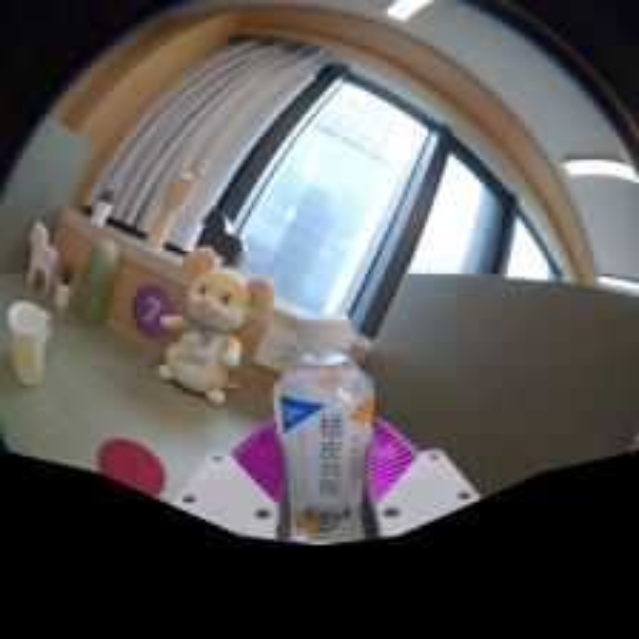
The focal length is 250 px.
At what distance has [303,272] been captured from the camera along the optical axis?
1.162 m

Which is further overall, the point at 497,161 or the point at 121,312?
the point at 497,161

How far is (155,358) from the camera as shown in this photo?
449 mm

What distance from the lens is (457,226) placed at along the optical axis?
1.295 metres

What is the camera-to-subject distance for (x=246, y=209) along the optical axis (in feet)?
3.215

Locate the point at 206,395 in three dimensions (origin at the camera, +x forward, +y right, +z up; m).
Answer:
(0.421, -0.213, -0.144)

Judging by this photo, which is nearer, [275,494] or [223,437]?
[275,494]

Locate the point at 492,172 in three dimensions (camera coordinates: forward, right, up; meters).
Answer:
(1.171, 1.192, 1.012)

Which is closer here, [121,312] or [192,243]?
[121,312]

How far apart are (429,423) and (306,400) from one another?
0.298 metres

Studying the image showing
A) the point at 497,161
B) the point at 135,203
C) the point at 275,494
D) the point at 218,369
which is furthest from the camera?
the point at 497,161

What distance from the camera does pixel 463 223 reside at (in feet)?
4.280

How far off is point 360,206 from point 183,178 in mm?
890

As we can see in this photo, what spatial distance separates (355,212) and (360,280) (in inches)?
13.81

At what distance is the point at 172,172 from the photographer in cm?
64.5

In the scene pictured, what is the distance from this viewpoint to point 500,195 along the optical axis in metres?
1.264

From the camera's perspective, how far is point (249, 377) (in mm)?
536

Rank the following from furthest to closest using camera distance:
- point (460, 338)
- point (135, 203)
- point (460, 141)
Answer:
1. point (460, 141)
2. point (135, 203)
3. point (460, 338)

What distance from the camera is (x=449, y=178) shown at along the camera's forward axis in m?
1.212

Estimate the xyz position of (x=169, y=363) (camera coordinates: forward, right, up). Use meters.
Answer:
(0.397, -0.279, -0.084)

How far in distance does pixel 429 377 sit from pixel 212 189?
88.7 centimetres

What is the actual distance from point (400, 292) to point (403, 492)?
0.504 meters

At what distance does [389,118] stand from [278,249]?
1081 millimetres
